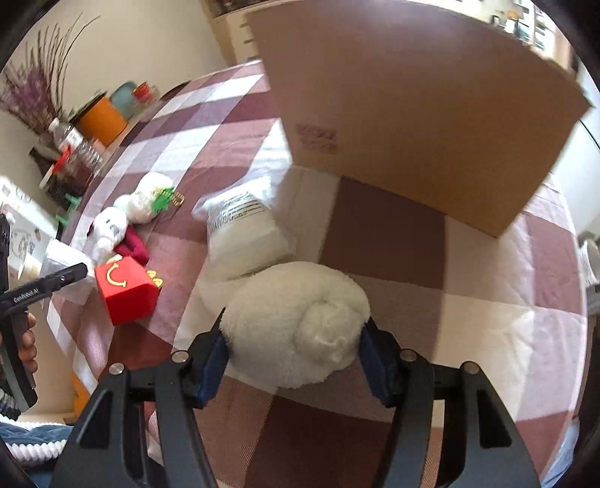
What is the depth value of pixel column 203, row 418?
14.2 cm
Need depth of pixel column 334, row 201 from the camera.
20.2 cm
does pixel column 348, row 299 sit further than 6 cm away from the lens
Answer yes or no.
Yes
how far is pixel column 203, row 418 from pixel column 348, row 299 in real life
15.8 cm
